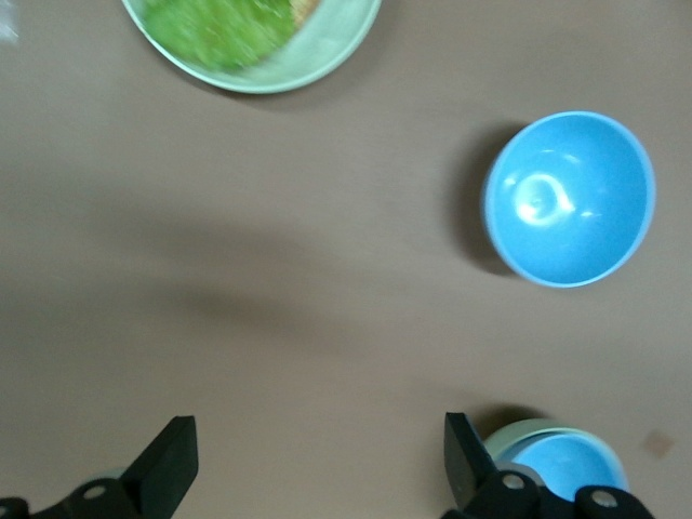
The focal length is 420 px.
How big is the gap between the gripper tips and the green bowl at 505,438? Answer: 10.6 inches
